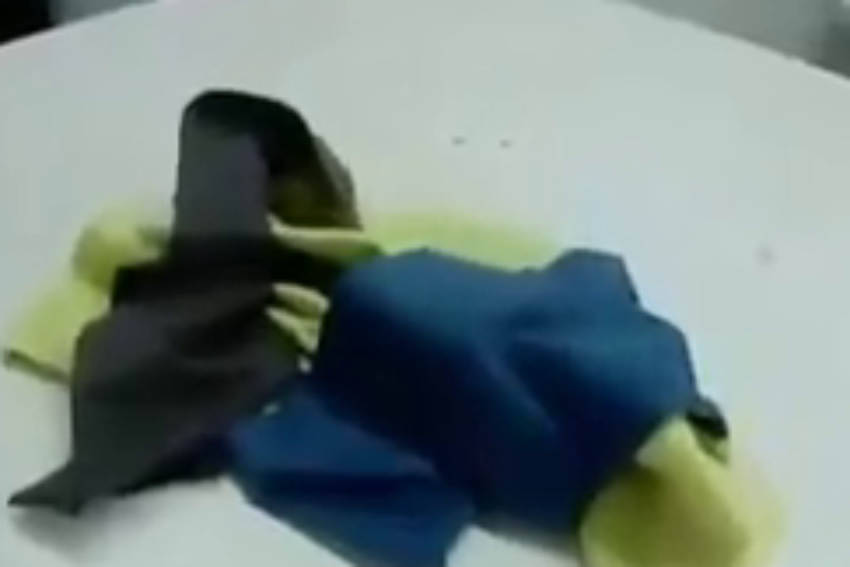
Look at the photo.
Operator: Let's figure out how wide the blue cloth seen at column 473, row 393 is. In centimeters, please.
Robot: About 12.6 cm
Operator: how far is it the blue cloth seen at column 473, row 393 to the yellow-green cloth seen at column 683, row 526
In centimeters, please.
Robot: About 8.7 cm
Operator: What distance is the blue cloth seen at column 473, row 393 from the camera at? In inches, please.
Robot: About 10.0 in
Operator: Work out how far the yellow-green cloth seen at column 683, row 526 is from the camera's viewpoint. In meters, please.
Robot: About 0.208 m
